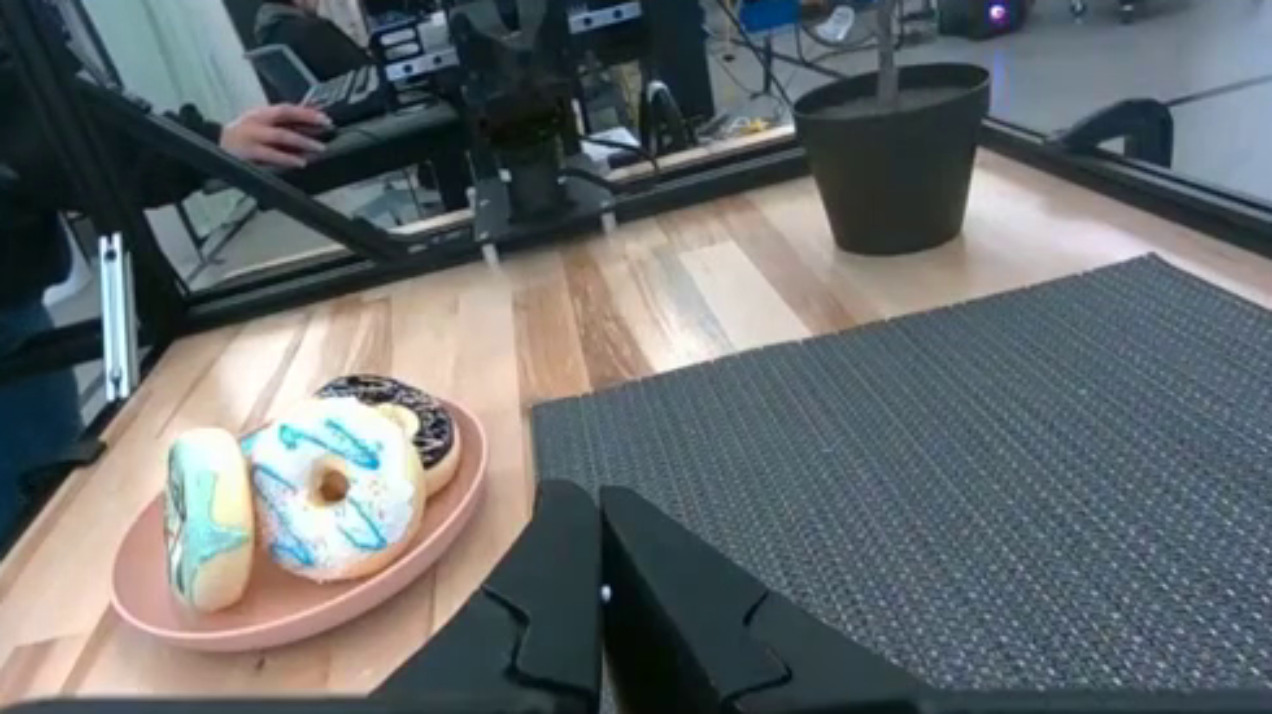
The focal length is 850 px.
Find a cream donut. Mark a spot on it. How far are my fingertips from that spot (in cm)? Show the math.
Where the fingertips would meet: pixel (596, 519), depth ≈ 10.9 cm
Cream donut: pixel (336, 458), depth ≈ 37.1 cm
Ahead = object depth - fingertip depth = 37.1 - 10.9 = 26.2 cm
Right of the fingertips ≈ -8.9 cm
Down from the fingertips ≈ 1.8 cm
Distance = sqrt(ahead^2 + right^2 + down^2) = sqrt(26.2^2 + (-8.9)^2 + 1.8^2) = 27.7 cm
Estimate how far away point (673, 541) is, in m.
0.087
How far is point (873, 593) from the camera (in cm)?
30.3
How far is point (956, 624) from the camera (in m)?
0.281
